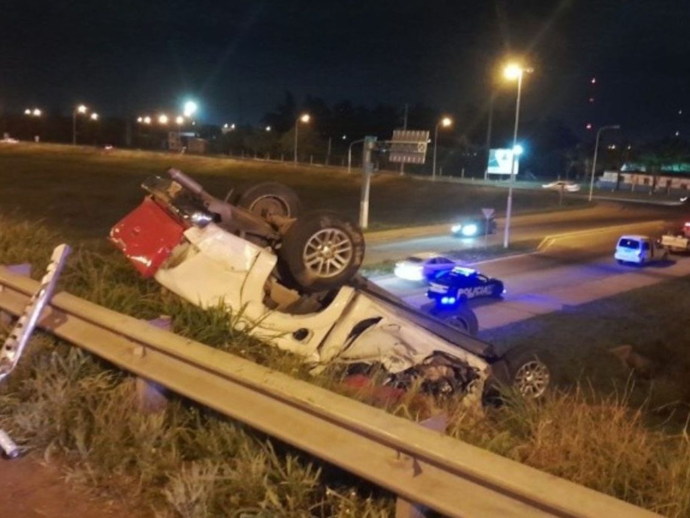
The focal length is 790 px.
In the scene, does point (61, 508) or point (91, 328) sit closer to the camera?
point (61, 508)

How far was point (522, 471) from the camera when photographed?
9.31 ft

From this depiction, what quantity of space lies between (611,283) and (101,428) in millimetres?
31542

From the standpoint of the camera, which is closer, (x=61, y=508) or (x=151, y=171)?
(x=61, y=508)

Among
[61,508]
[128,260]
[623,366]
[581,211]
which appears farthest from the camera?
[581,211]

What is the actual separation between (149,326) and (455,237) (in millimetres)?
42441

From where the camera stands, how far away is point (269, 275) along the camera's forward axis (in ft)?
17.3

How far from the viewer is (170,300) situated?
5.53 metres

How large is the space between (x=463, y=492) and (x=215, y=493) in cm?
121

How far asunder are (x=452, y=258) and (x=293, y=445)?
109 ft

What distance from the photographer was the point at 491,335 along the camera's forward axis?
22.7m

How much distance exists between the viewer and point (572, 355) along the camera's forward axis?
2206 cm

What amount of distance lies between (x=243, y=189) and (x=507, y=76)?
125ft

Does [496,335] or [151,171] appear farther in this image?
[151,171]

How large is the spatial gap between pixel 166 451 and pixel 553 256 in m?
37.9

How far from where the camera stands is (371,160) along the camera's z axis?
1865 inches

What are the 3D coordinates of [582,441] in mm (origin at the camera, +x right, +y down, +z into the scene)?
(1187, 914, 3943)

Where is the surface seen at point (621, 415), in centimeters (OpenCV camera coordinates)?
(160, 91, 455)

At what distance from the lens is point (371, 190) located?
75.3 metres

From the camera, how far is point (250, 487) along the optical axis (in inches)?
141

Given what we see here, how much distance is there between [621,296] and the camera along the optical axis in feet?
98.9

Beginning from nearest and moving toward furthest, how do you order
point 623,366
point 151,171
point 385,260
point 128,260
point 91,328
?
point 91,328 < point 128,260 < point 623,366 < point 385,260 < point 151,171

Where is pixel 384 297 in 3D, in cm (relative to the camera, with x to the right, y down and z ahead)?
(29, 28, 577)
